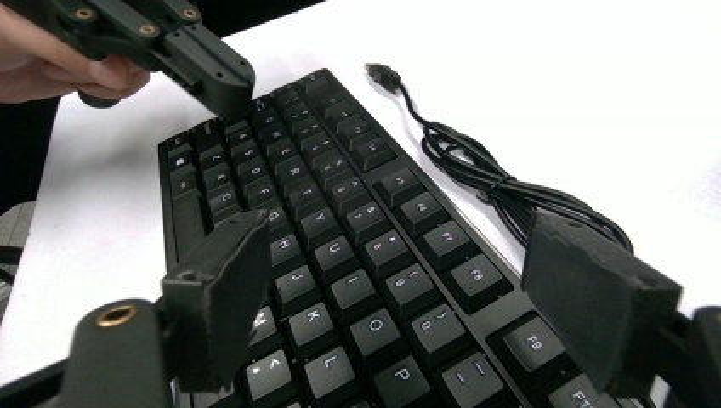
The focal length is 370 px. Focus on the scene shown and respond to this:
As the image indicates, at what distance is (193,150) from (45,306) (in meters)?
0.113

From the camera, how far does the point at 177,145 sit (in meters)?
0.238

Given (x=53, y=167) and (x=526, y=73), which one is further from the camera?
(x=53, y=167)

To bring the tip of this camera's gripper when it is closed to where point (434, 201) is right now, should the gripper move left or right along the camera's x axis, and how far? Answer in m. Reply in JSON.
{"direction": "right", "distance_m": 0.023}

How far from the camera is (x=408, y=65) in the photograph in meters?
0.281

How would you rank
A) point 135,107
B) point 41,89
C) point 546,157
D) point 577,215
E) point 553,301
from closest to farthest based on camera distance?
point 553,301
point 577,215
point 546,157
point 41,89
point 135,107

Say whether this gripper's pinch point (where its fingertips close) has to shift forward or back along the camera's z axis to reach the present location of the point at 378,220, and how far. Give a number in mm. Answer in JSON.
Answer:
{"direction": "forward", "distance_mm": 45}

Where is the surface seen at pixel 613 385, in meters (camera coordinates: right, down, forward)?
(0.045, 0.032, 0.066)

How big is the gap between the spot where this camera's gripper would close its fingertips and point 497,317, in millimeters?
49

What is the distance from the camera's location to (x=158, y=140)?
10.85 inches

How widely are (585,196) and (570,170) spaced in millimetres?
17

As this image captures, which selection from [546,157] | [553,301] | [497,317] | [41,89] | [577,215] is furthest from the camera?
[41,89]

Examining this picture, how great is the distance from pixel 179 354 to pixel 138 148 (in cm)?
26.2

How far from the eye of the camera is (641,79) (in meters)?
0.218

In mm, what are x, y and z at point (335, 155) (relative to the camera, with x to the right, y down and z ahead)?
(-13, -26, 195)

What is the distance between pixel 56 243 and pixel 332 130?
17.9 cm

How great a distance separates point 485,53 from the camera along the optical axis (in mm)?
270

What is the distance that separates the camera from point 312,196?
0.580ft

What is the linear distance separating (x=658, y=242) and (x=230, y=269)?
167 millimetres

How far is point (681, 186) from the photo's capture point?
0.541 feet

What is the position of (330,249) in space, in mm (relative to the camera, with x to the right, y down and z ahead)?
(-12, 19, 153)

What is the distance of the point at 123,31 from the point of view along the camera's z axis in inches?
6.29

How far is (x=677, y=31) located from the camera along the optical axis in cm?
24.2

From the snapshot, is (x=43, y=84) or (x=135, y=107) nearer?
(x=43, y=84)

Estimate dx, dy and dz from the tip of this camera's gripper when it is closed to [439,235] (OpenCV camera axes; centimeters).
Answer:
(2.2, 0.6, 3.2)

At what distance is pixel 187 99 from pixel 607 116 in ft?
1.001
